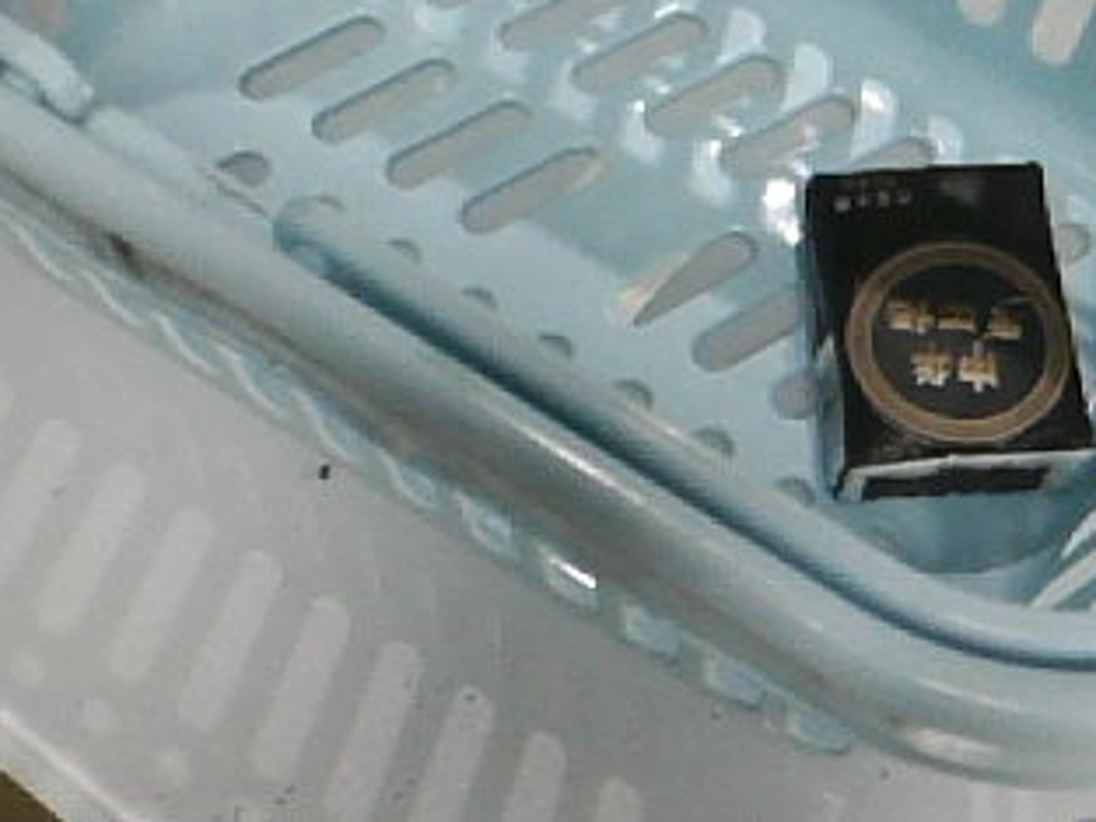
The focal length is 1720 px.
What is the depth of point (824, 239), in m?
0.390
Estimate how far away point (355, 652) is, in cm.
38.4
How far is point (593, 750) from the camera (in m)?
0.379
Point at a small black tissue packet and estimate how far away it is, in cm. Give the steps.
Position in the image: (940, 306)
Edges: (935, 170), (958, 491)
Apparent size = √((958 − 935)² + (491 − 170)²) = 322 px
Physical size ≈ 7.6 cm
Depth = focal length × physical size ÷ apparent size = 1720 × 7.6 ÷ 322 = 40.6 cm
